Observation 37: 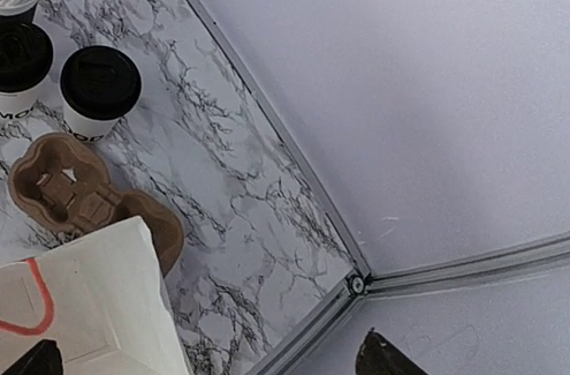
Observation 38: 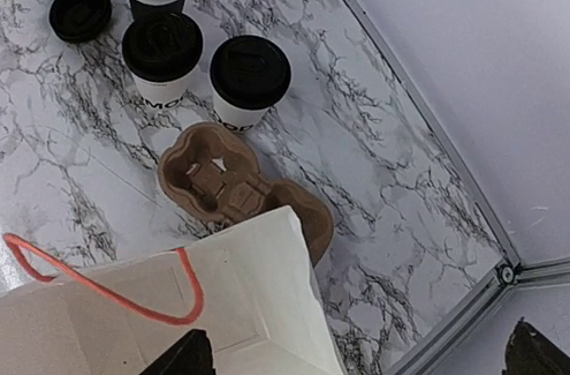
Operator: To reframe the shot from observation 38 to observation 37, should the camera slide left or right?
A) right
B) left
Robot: A)
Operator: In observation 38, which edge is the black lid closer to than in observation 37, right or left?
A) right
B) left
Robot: A)
